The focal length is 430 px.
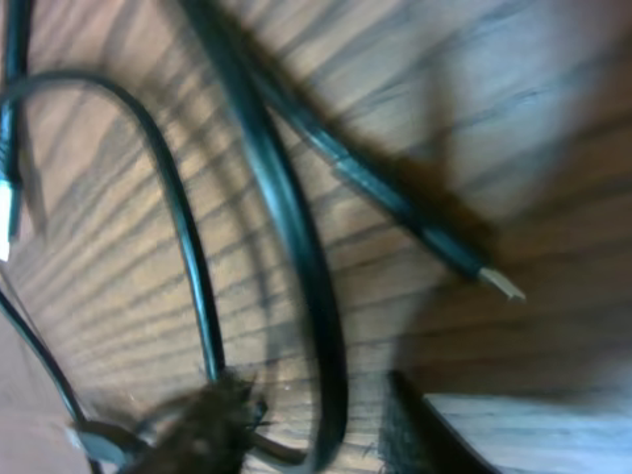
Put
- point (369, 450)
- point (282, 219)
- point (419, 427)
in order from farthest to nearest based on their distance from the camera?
point (369, 450)
point (282, 219)
point (419, 427)

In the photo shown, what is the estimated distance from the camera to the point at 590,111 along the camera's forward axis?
61 mm

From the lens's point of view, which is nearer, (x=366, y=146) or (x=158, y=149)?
(x=366, y=146)

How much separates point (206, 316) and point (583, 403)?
0.09m

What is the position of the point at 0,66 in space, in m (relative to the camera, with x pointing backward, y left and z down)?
(-0.129, 0.095, -0.052)

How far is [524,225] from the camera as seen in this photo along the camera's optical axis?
7.2 centimetres

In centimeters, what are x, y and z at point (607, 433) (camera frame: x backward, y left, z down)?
(-8.0, -5.5, 3.7)

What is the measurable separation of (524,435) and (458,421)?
0.01m

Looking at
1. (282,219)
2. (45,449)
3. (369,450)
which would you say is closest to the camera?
(282,219)

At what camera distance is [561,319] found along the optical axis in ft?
0.25

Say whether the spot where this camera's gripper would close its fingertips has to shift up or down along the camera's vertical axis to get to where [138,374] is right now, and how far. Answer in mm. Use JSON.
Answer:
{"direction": "down", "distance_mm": 19}

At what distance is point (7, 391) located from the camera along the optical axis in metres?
0.26

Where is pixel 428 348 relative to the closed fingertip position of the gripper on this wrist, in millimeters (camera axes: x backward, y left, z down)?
(3, -23, -10)

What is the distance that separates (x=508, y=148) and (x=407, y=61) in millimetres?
22

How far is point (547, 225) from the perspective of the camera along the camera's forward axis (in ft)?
0.23

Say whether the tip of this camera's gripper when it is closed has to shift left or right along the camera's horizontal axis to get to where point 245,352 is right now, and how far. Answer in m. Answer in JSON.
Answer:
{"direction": "left", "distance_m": 0.022}

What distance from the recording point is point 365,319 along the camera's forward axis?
0.322 ft

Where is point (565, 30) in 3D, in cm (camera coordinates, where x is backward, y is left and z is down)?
(-5.9, -3.5, -2.9)

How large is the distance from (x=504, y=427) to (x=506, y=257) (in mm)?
41

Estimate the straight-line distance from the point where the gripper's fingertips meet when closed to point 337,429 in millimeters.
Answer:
27

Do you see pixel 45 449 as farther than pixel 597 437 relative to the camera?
Yes

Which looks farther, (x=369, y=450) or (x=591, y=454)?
(x=369, y=450)

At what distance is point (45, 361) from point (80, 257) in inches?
3.50

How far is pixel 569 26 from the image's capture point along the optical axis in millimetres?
58

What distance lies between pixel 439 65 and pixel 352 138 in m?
0.02

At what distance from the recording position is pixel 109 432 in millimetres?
189

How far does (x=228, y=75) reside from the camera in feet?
0.28
